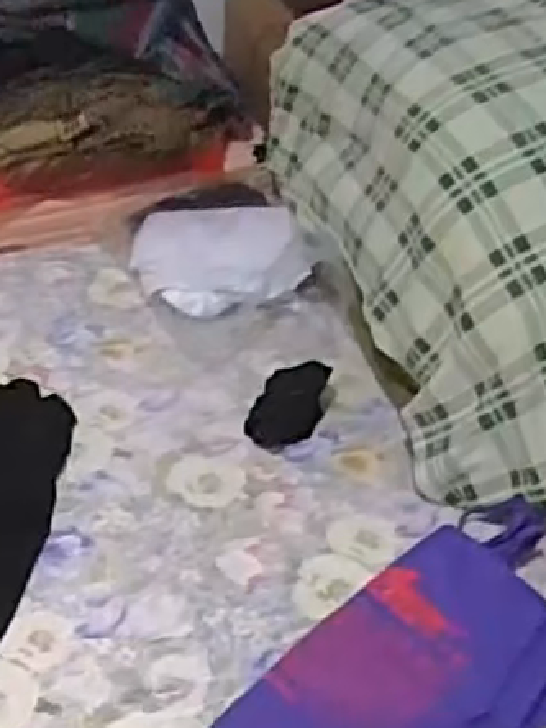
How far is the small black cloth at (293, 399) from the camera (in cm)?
138.9
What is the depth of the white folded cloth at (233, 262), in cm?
160.3
